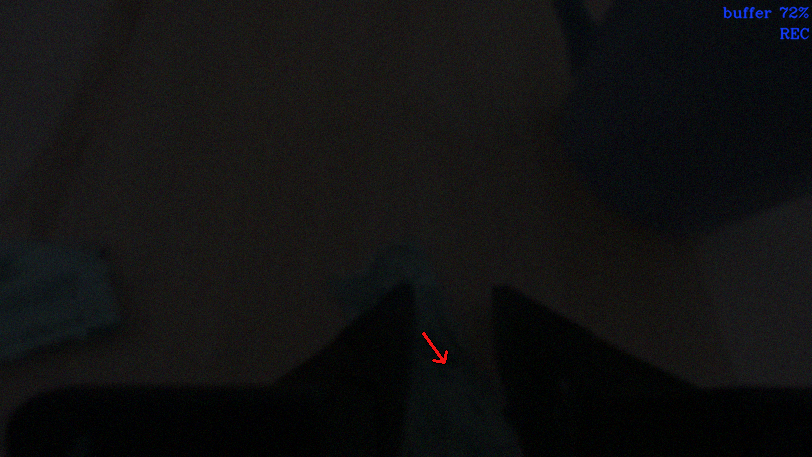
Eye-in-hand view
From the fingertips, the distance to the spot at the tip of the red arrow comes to 1.7 cm.
